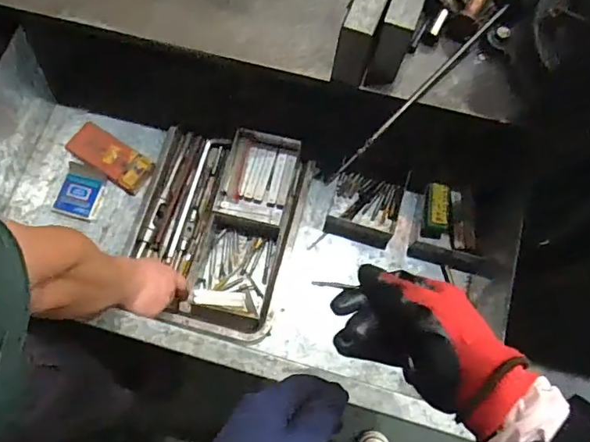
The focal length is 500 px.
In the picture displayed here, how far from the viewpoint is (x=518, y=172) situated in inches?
30.33

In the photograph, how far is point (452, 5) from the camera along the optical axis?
0.687 meters

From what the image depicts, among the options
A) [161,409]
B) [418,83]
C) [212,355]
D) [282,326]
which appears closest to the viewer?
[212,355]

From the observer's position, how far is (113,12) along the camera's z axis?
68.5 cm

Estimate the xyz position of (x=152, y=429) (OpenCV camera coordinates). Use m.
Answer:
(-0.376, 0.554, 1.280)

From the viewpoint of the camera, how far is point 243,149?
0.817m

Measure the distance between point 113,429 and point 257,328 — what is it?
0.733 meters

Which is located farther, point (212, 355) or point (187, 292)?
point (187, 292)

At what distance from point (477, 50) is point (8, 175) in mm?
740

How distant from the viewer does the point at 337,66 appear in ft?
2.149

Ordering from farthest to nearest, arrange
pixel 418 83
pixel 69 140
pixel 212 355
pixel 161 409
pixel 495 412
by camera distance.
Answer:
1. pixel 161 409
2. pixel 69 140
3. pixel 418 83
4. pixel 212 355
5. pixel 495 412

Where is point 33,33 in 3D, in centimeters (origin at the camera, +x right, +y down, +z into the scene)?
(-42.5, -30.6, 80.0)

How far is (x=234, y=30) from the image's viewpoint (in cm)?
68.4

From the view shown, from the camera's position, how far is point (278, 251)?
2.546 feet

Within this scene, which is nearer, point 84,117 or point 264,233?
point 264,233

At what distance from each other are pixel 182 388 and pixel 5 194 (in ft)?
2.461

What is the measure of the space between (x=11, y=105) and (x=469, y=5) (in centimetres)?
69.0

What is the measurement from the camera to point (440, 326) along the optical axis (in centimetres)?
34.7

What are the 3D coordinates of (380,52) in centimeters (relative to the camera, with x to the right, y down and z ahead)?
(10.8, -21.2, 64.0)

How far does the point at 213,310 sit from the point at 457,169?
17.93 inches

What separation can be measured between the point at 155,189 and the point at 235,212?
0.140 metres

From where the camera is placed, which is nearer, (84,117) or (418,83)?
(418,83)

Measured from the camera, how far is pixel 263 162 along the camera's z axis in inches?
32.66
